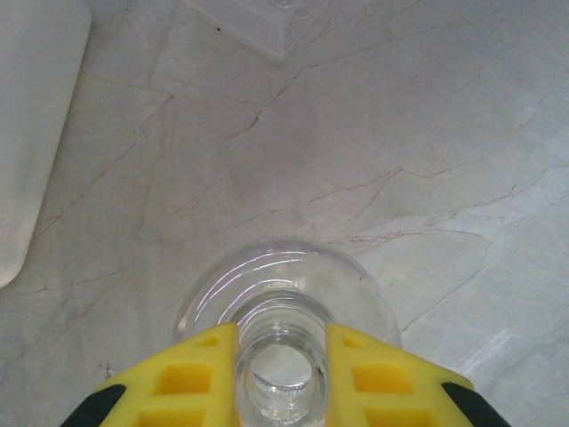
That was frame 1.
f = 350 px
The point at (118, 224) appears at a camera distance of one hundred ninety-five millimetres.
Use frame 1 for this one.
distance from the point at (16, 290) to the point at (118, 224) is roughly sixty-three millimetres
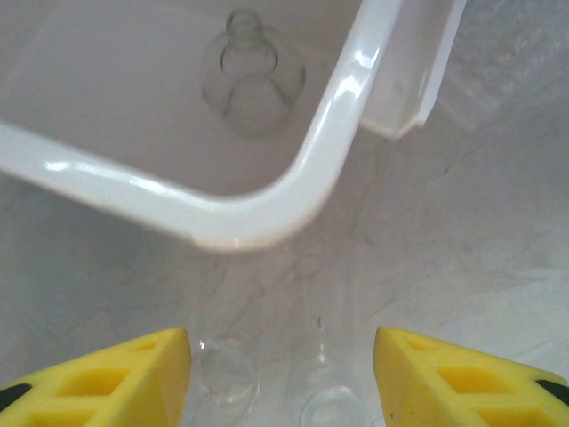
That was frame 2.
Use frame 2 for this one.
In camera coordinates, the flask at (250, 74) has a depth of three hundred millimetres.
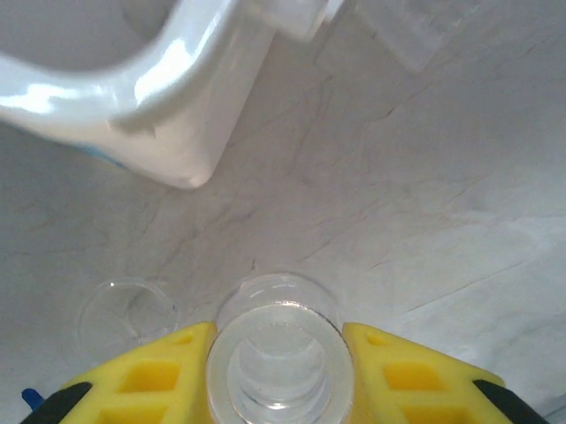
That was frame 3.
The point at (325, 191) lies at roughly two hundred fifty-seven millimetres from the camera.
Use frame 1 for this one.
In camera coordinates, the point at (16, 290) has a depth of one hundred eighty-seven millimetres.
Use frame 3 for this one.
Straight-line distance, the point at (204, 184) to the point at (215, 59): one hundred sixty-six millimetres.
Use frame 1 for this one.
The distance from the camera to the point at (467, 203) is one hundred ninety-four millimetres.
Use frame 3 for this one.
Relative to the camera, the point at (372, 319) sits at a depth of two hundred forty-two millimetres.
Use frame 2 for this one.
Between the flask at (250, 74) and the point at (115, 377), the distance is two hundred seventy-seven millimetres.
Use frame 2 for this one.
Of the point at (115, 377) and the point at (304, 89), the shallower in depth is the point at (115, 377).
